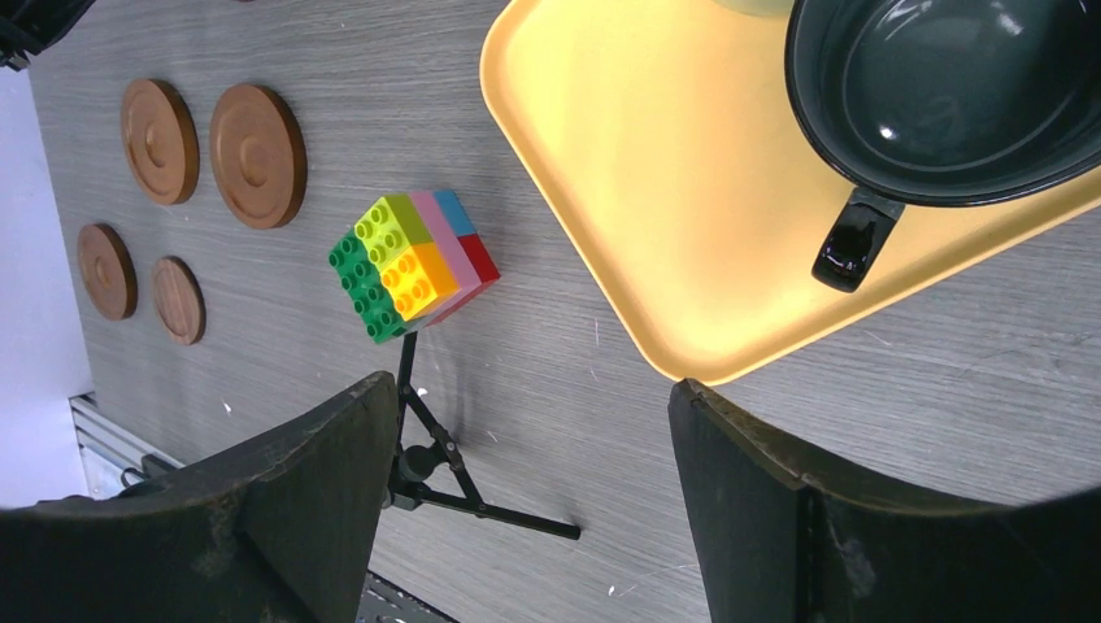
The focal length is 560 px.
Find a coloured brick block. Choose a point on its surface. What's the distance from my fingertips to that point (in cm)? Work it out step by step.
Where the fingertips would meet: at (532, 386), depth ≈ 14.9 cm
Coloured brick block: at (391, 227), depth ≈ 30.6 cm
Ahead = object depth - fingertip depth = 30.6 - 14.9 = 15.7 cm
Right of the fingertips ≈ -8.0 cm
Down from the fingertips ≈ -6.7 cm
Total distance = sqrt(ahead^2 + right^2 + down^2) = sqrt(15.7^2 + (-8.0)^2 + (-6.7)^2) = 18.9 cm
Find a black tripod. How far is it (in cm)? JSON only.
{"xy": [418, 460], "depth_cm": 34.0}
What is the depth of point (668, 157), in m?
0.28
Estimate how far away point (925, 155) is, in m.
0.21
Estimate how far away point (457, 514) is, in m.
0.42
